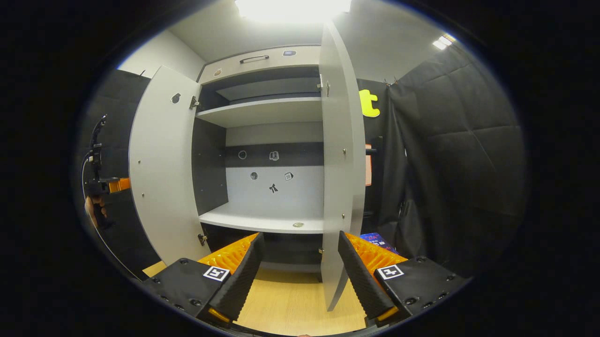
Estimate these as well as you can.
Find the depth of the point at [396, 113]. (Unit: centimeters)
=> 90.9 centimeters
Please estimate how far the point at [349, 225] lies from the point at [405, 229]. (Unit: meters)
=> 0.997 meters
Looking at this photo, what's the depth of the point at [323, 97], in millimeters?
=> 370 millimeters
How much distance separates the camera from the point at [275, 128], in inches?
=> 28.3 inches
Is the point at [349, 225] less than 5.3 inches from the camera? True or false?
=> false
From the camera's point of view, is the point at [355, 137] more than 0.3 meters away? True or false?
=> false
